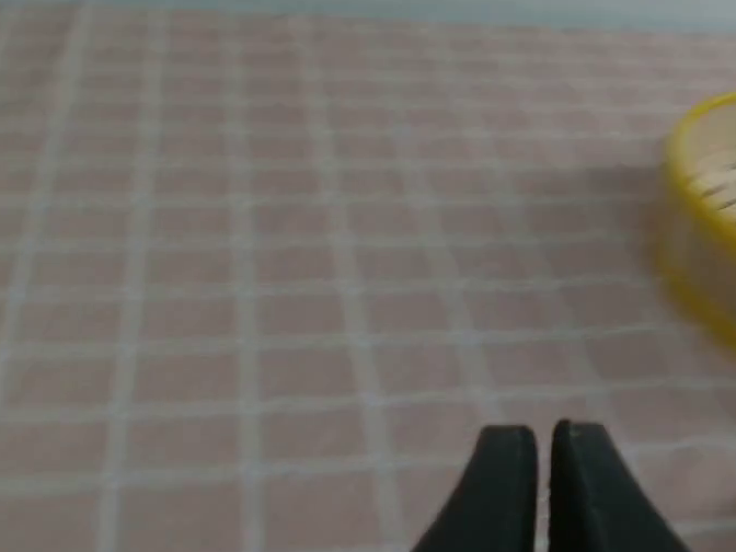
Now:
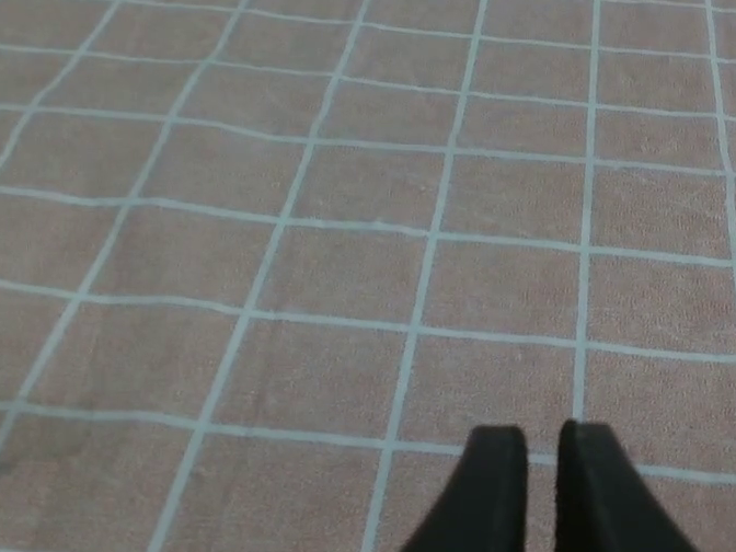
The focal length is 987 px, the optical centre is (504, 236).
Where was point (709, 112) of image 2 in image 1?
[364, 400]
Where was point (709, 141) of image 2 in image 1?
[365, 433]
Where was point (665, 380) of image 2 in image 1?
out of view
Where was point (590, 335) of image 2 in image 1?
out of view
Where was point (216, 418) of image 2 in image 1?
out of view
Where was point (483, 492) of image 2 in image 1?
on the gripper
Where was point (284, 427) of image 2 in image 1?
out of view
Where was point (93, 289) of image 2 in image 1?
out of view
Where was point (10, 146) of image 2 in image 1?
out of view
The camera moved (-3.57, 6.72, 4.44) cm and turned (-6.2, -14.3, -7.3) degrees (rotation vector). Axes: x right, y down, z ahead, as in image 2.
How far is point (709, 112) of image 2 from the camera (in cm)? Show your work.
Match in image 1: (364, 400)
Lens distortion: small
Without the rotation = (364, 400) rotated by (6.2, 14.3, 7.3) degrees = (599, 288)
Parallax in y = 288 - 112 = 176 px
Pixels from centre = 288 - 236 = 52 px
Depth = (focal length * move down - pixels from centre * move ahead) / parallax = (987 * 6.72 - 52 * 4.44) / 176 = (6632.64 - 230.88) / 176 = 6401.76 / 176 = 36.4 cm
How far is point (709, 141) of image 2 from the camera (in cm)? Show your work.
Match in image 1: (365, 433)
Lens distortion: small
Without the rotation = (365, 433) rotated by (6.2, 14.3, 7.3) degrees = (596, 320)
Parallax in y = 320 - 141 = 179 px
Pixels from centre = 320 - 236 = 84 px
Depth = (focal length * move down - pixels from centre * move ahead) / parallax = (987 * 6.72 - 84 * 4.44) / 179 = (6632.64 - 372.96) / 179 = 6259.68 / 179 = 35.0 cm
